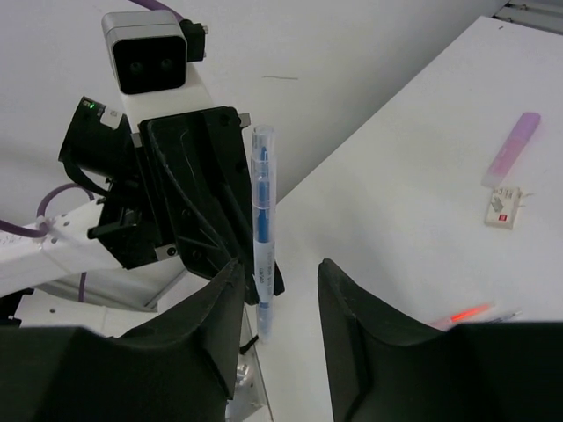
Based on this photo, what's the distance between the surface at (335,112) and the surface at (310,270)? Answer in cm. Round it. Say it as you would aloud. thirty-eight centimetres
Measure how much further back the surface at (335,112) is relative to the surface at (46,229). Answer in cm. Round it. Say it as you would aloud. forty-four centimetres
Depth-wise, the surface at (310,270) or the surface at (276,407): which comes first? the surface at (276,407)
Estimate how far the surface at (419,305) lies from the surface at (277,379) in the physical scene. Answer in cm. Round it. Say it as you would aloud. twenty-six centimetres
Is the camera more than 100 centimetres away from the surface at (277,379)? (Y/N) N
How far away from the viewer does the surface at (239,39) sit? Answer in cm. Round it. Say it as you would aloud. sixty-four centimetres
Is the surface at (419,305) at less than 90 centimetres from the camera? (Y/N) Y
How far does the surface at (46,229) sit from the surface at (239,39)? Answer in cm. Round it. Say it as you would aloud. forty-eight centimetres
